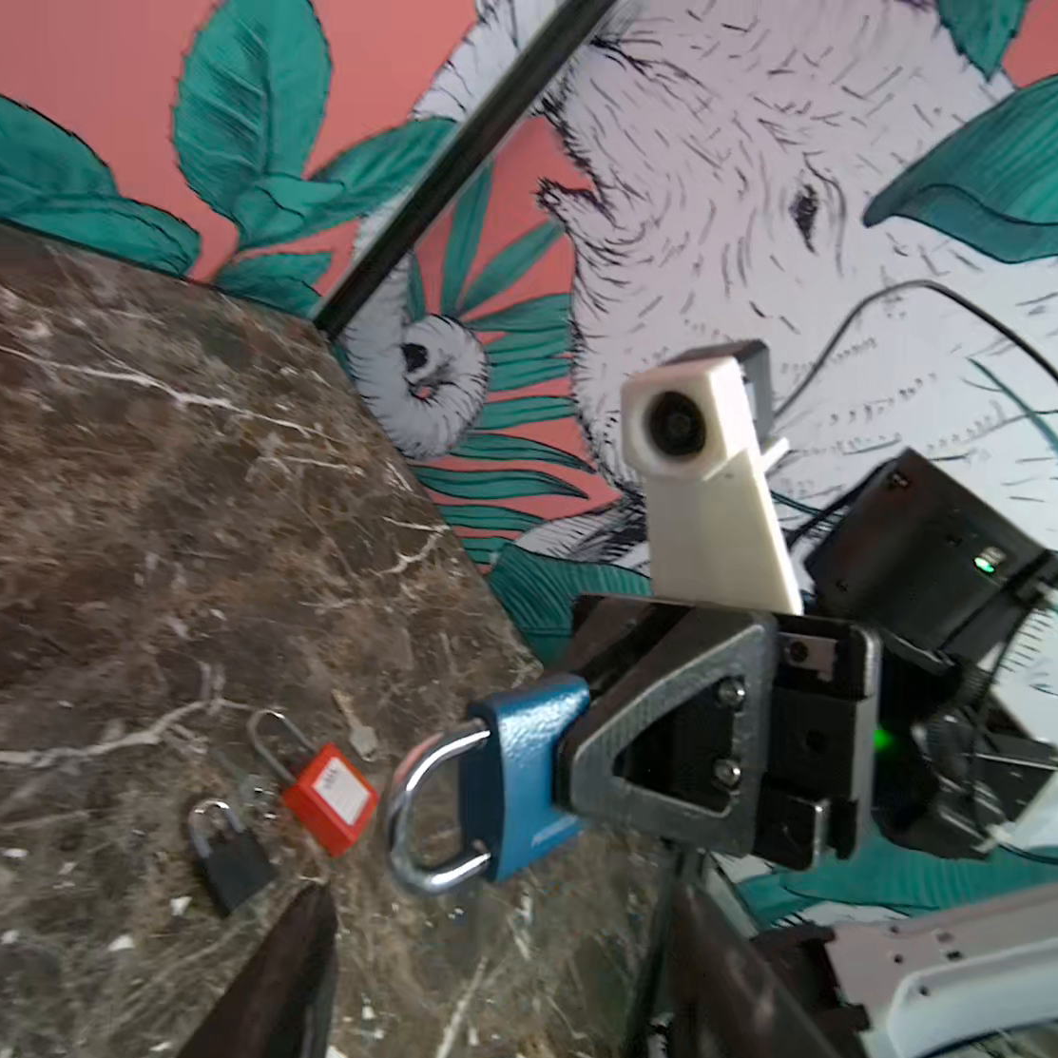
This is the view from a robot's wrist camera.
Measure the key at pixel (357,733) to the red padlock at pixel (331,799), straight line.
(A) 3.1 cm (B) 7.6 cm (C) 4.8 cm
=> B
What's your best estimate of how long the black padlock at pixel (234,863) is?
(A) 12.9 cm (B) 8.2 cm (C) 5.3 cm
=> C
